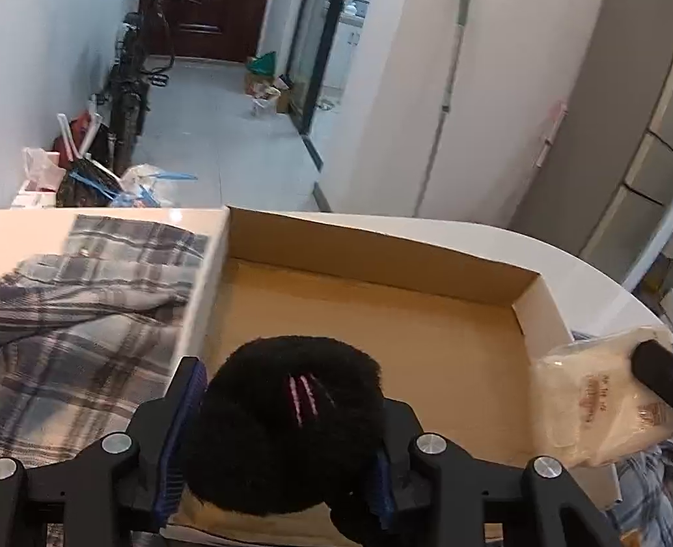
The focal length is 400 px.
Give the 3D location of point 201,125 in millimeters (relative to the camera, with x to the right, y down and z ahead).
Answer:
(-782, -883, 2162)

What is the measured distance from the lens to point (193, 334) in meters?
0.17

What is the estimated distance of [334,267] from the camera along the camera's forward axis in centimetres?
26.3

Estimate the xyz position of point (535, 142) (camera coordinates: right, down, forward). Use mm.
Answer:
(926, -575, 1599)

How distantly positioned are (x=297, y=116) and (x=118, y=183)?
153.5cm

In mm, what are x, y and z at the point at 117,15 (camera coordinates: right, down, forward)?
(-1495, -1870, 2107)

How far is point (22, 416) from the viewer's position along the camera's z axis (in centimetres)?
13.1

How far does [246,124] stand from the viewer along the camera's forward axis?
2331mm

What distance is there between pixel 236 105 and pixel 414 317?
2.67 m

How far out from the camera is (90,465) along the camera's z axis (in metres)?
0.06

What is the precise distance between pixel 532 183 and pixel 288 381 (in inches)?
77.79

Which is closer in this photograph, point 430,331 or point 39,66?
point 430,331

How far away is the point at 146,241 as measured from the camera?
253mm

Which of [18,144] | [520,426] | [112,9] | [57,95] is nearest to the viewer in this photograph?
[520,426]

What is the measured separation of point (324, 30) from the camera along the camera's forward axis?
202.8cm

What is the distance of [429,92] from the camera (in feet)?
4.28

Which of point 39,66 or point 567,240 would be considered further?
point 567,240

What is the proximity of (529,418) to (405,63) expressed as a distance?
1277 mm

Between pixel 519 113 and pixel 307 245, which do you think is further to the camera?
pixel 519 113

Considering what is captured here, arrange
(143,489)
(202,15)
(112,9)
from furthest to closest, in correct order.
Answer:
(202,15) > (112,9) > (143,489)

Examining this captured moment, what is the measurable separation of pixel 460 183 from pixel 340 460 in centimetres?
167.6

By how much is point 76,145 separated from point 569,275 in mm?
1368

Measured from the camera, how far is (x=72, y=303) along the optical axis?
165 millimetres
